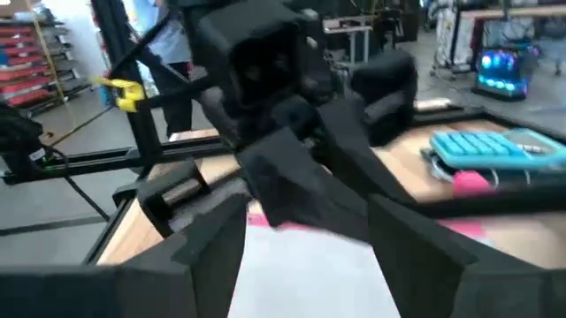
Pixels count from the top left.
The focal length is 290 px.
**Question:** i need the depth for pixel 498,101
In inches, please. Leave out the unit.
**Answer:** 102.7

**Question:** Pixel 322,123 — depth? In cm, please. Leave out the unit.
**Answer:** 14.4

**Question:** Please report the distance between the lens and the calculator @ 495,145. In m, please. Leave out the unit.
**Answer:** 0.423

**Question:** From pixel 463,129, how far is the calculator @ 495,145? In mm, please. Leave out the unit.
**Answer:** 184

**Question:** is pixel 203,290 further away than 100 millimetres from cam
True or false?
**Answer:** False

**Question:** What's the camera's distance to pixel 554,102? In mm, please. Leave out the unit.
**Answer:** 2442

